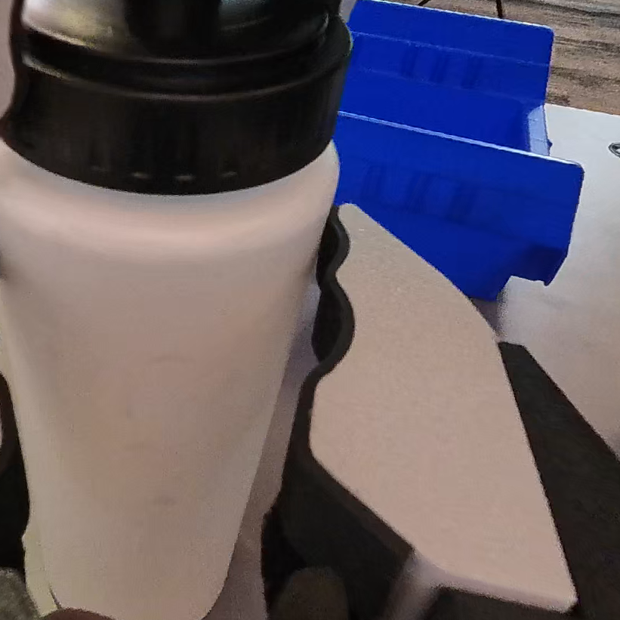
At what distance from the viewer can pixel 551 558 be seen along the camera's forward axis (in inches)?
2.83

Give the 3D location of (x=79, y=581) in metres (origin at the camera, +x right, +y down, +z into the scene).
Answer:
(-0.069, 0.079, 0.174)

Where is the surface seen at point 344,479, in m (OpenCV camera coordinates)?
(0.003, 0.019, 0.074)

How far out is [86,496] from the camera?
0.465ft

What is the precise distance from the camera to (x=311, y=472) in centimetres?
7.4

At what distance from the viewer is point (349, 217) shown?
12.3 centimetres

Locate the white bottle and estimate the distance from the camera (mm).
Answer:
(148, 356), 109 mm

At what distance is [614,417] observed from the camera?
13.72 inches

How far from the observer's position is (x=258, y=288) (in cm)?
10.8

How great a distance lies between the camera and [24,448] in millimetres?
146

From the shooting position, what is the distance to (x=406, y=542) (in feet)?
0.228
